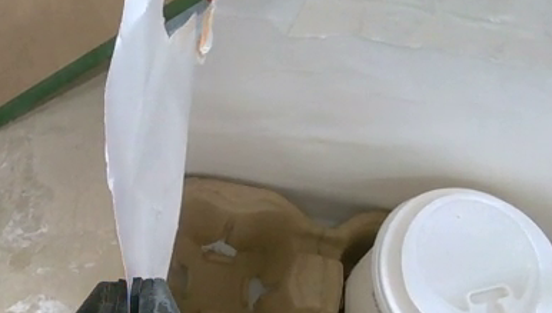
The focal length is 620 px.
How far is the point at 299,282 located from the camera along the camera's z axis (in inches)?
12.78

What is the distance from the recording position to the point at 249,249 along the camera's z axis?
348mm

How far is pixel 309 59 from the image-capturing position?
0.703 feet

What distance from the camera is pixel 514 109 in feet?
0.802

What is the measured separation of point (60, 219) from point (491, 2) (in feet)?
0.948

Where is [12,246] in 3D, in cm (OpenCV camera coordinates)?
(-16.7, 5.7, 36.5)

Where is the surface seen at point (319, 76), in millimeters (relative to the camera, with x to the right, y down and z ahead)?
(14, -28, 226)

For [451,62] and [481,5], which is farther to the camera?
[451,62]

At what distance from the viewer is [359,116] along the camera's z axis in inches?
10.27

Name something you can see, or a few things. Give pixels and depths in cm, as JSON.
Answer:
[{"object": "white-lid takeout cup", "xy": [466, 296], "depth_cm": 28.3}, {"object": "cardboard carrier", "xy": [266, 282], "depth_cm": 34.9}]

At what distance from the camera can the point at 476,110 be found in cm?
25.0

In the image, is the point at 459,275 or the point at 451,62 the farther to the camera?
the point at 459,275

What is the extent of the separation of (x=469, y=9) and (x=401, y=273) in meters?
0.133

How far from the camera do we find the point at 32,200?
37.5cm

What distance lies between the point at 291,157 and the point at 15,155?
0.191 meters

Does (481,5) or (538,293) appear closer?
(481,5)

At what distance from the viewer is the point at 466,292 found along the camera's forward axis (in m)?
0.283

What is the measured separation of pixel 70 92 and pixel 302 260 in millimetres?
192
